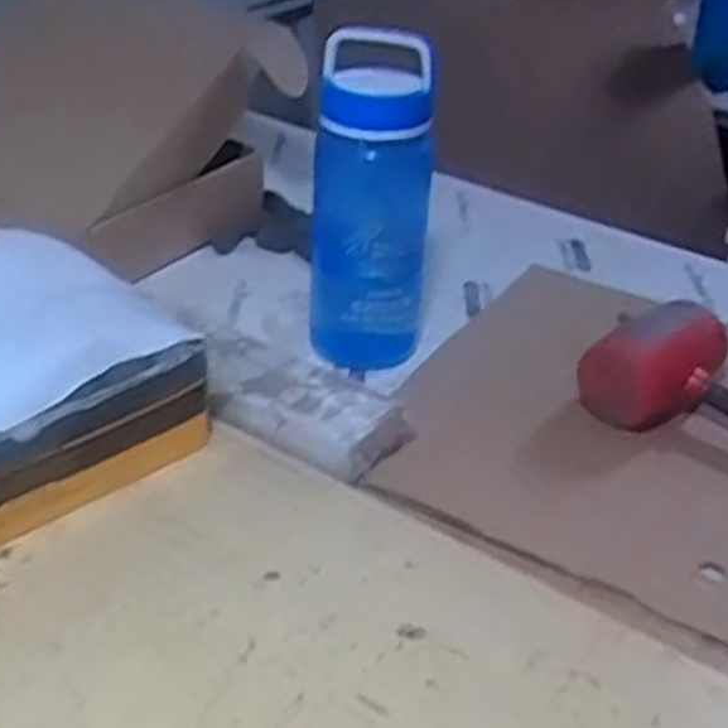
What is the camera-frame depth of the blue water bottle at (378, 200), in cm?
87.8
